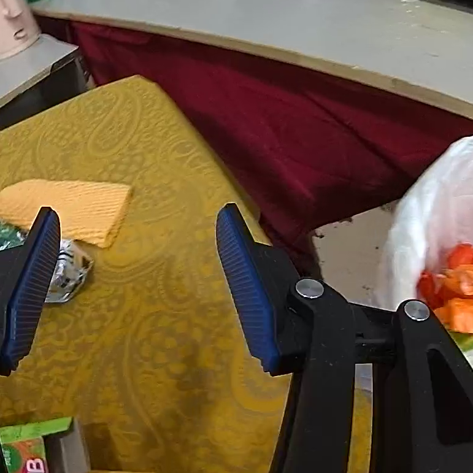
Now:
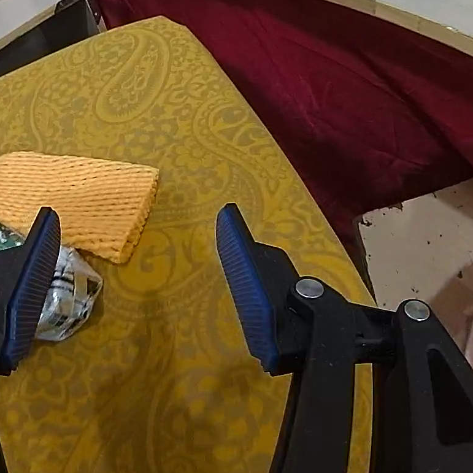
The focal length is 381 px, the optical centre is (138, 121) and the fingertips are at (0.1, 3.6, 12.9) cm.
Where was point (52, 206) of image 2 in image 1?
[52, 207]
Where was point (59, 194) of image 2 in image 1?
[61, 206]
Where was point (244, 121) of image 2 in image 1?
[193, 151]
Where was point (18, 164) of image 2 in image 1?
[30, 188]
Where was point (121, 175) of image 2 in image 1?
[105, 191]
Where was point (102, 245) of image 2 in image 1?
[92, 235]
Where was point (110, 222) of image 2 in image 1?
[97, 222]
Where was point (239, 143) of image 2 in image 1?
[189, 166]
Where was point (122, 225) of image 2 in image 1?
[106, 223]
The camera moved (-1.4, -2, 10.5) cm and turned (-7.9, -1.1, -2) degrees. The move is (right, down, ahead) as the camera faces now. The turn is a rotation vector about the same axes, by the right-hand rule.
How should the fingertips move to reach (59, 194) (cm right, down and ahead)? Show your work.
In image 1: (61, 206)
Lens distortion: small
Corrected for the turn = (61, 206) rotated by (7.9, 1.1, 2) degrees = (68, 149)
Shift in y = 149 - 194 = -45 px
Pixels from centre = 149 - 121 = 28 px
Depth = (focal length * move down - pixels from centre * move ahead) / shift = (381 * (-2) - 28 * 10.5) / (-45) = (-762 - 294) / (-45) = -1056 / (-45) = 23.5 cm
Right of the camera = (x - centre x) * depth / focal length = (59 - 138) * 23.5 / 381 = -4.9 cm
Down from the camera = (y - centre y) * depth / focal length = (194 - 121) * 23.5 / 381 = 4.5 cm
From the fingertips = (right, down, depth) - fingertips = (-4.9, 4.5, 23.5) - (0.1, 3.6, 12.9) = (-5.0, 0.9, 10.6) cm
Between the fingers? no
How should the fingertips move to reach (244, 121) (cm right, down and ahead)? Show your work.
In image 1: (193, 151)
Lens distortion: small
Corrected for the turn = (193, 151) rotated by (7.9, 1.1, 2) degrees = (200, 100)
Shift in x = 200 - 244 = -44 px
Pixels from centre = 200 - 138 = 62 px
Depth = (focal length * move right - pixels from centre * move ahead) / shift = (381 * (-1.4) - 62 * 10.5) / (-44) = (-533.4 - 651) / (-44) = -1184.4 / (-44) = 26.9 cm
Right of the camera ~ 7.7 cm
Down from the camera ~ 0.0 cm
From the fingertips = (right, down, depth) - fingertips = (7.7, 0.0, 26.9) - (0.1, 3.6, 12.9) = (7.6, -3.6, 14.0) cm
Between the fingers? no
